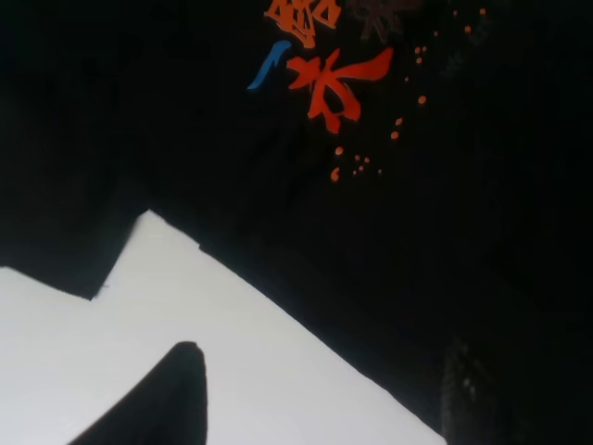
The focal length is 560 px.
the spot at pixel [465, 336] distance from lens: 34.5cm
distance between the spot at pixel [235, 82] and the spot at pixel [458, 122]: 14.7cm
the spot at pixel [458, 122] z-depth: 36.3cm
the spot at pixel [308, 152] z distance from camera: 36.3cm
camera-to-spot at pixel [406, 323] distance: 34.5cm
